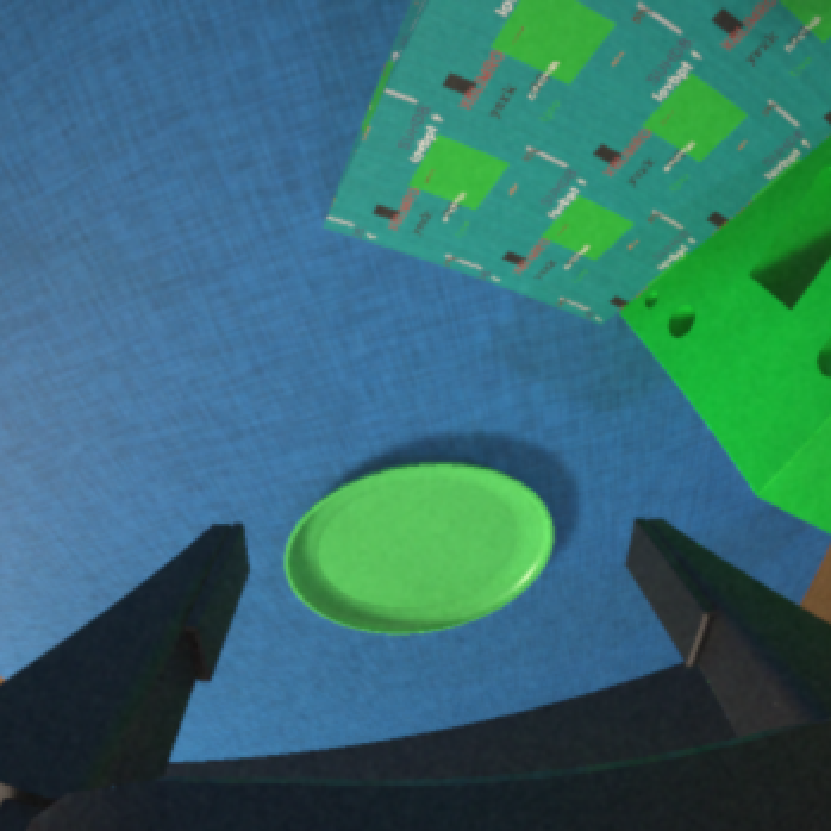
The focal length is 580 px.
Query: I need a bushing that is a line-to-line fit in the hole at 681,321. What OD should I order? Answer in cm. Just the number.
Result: 1.5
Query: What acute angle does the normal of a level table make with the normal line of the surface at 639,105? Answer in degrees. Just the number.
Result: 28
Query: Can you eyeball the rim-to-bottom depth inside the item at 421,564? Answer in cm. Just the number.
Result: 1.0
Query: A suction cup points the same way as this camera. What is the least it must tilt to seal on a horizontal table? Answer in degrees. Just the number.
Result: 39
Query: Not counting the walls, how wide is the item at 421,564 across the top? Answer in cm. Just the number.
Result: 16.3
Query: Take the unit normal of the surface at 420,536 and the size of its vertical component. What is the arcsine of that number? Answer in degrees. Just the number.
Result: 90
